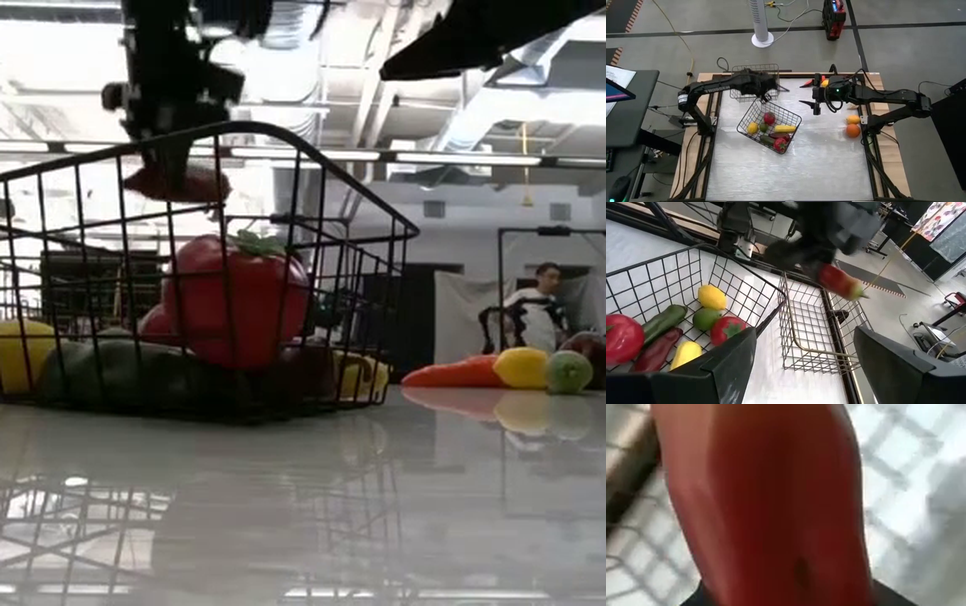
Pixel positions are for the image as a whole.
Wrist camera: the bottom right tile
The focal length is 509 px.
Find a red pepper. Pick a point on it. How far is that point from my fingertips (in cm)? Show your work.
Where the fingertips would meet: at (795, 603), depth ≈ 11.0 cm
Red pepper: at (760, 527), depth ≈ 7.7 cm
Forward = object depth − fingertip depth = 7.7 − 11.0 = -3.3 cm
Right of the fingertips ≈ -0.8 cm
Down from the fingertips ≈ -1.7 cm
Total distance = √(forward² + right² + down²) = √((-3.3)² + (-0.8)² + (-1.7)²) = 3.8 cm
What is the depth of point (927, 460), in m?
0.277
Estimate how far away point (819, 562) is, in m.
0.080
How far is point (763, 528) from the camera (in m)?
0.077
